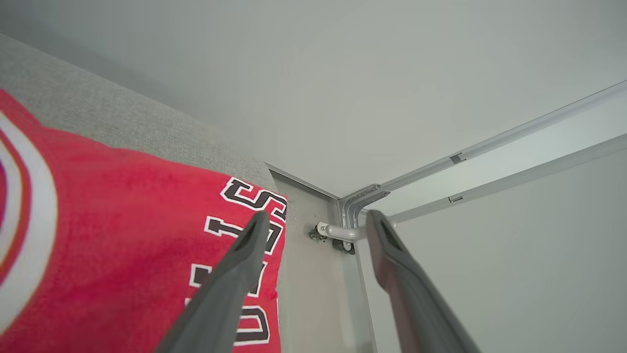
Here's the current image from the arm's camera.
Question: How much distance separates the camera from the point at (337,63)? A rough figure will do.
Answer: 43 cm.

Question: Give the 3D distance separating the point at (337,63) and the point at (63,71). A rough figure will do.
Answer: 38 cm.

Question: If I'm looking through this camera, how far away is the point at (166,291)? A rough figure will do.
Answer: 12 cm.

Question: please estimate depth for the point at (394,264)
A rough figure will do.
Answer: 8 cm.

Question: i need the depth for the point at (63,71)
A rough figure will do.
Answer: 17 cm.

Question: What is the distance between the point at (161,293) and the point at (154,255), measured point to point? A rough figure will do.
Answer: 2 cm.

